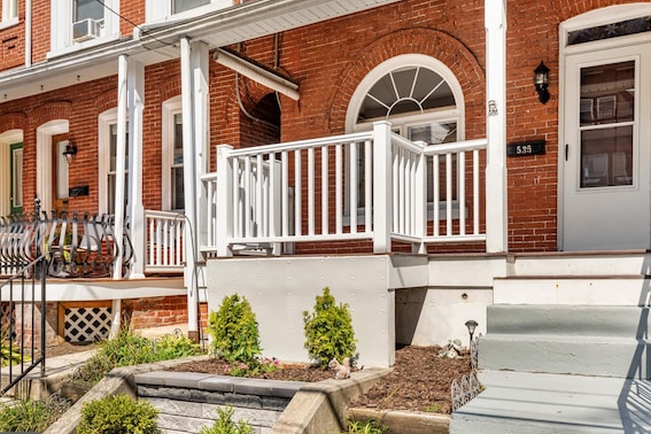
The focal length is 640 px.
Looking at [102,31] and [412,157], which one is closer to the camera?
[412,157]

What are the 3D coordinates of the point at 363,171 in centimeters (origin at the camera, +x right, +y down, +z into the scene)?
(47, -57, 799)

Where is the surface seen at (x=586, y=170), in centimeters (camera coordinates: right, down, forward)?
(270, -48, 663)

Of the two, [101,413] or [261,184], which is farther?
[261,184]

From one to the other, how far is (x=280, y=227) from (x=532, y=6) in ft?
11.8

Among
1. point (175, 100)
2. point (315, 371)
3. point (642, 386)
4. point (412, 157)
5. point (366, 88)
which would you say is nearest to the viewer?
point (642, 386)

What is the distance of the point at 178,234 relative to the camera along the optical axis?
8537 millimetres

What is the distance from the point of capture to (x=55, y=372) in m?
5.76

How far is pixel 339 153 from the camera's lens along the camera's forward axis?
5.24 m

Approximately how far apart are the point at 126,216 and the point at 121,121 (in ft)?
4.04

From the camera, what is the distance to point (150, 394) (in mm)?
4767

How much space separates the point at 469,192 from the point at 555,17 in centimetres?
205

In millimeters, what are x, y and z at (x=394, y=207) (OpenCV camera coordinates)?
(560, -79, 5215)

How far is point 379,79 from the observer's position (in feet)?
26.1

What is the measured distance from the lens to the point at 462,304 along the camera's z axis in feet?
17.4

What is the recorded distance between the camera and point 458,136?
24.3 feet

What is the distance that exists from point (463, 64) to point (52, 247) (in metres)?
5.12

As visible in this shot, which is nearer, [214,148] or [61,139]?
[214,148]

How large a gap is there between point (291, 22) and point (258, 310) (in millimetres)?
3093

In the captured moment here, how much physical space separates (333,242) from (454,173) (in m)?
1.73

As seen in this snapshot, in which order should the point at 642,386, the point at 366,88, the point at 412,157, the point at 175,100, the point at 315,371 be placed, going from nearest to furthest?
the point at 642,386 < the point at 315,371 < the point at 412,157 < the point at 366,88 < the point at 175,100

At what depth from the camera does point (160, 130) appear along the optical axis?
9531mm

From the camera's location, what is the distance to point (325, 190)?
5.30 metres
